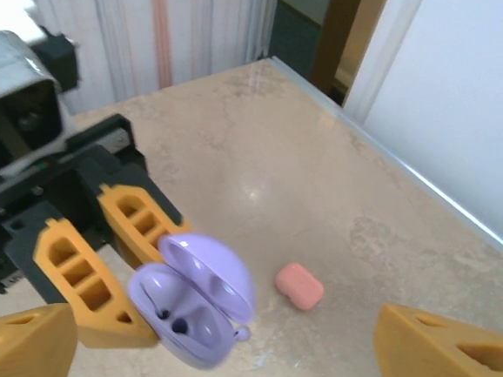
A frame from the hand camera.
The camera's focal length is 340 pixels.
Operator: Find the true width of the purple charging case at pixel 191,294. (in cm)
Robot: 4.4
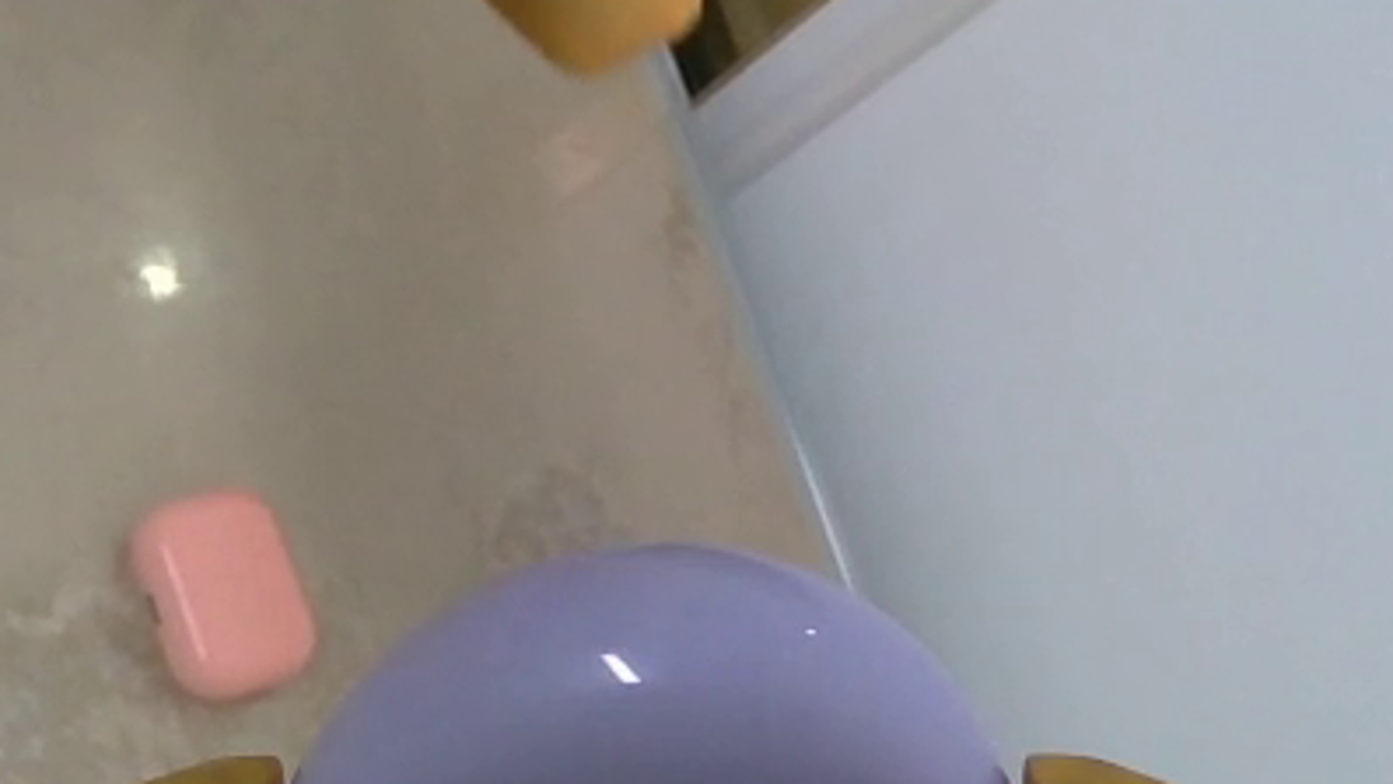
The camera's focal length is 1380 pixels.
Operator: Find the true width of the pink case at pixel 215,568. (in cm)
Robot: 4.1
